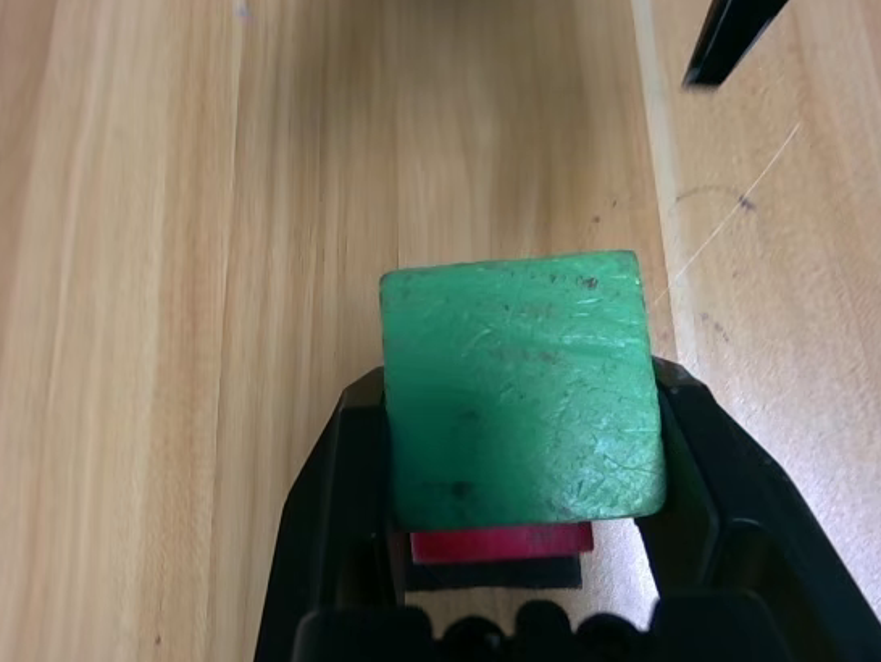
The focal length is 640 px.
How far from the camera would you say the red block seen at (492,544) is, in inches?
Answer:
About 4.0 in
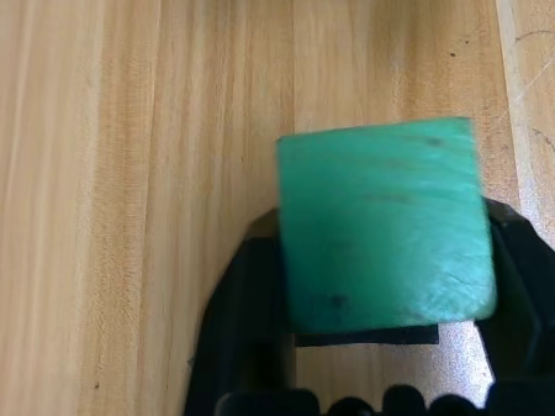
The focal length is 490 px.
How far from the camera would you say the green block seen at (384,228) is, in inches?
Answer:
About 3.9 in
